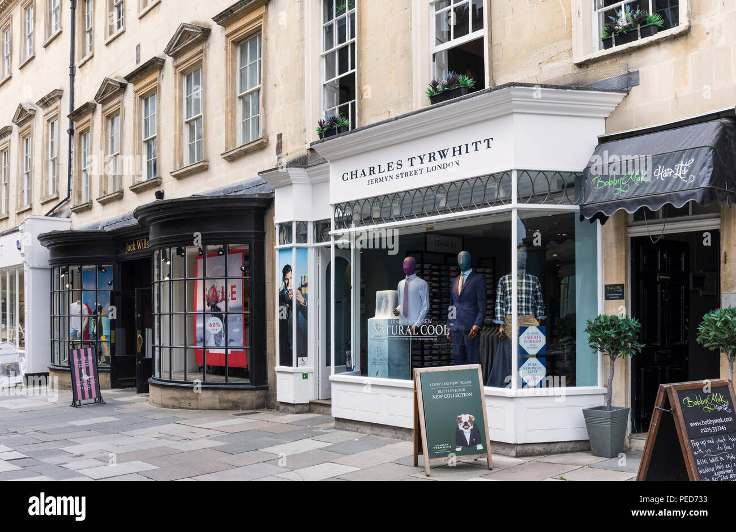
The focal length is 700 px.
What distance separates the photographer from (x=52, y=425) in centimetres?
1176

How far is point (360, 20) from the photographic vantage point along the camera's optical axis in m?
11.2

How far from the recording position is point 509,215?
8.45 m

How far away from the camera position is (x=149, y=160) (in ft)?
54.7

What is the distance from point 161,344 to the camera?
1378cm

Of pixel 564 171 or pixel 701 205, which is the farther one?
pixel 564 171

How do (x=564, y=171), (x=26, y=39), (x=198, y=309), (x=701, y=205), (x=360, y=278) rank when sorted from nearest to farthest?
(x=701, y=205)
(x=564, y=171)
(x=360, y=278)
(x=198, y=309)
(x=26, y=39)

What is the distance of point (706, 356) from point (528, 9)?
542 centimetres

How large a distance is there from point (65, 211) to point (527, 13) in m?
15.8

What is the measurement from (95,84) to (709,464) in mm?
17947

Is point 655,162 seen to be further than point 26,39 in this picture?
No

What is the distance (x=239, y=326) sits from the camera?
12789 millimetres

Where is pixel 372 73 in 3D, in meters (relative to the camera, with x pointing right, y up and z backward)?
(0.08, 3.02, -10.95)

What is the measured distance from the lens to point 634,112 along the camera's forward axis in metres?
7.92

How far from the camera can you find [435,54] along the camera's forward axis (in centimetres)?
1016

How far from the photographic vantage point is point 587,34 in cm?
830

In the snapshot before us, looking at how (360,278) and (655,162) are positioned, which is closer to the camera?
(655,162)

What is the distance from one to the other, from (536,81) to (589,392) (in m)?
3.84

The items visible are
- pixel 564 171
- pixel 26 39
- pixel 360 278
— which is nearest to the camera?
pixel 564 171

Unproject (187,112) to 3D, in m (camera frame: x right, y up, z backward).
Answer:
(-3.96, 3.35, -15.32)

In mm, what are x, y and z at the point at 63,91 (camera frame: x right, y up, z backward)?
(-9056, 5198, -20812)

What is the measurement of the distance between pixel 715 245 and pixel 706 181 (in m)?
3.34

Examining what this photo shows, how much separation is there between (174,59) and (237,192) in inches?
168
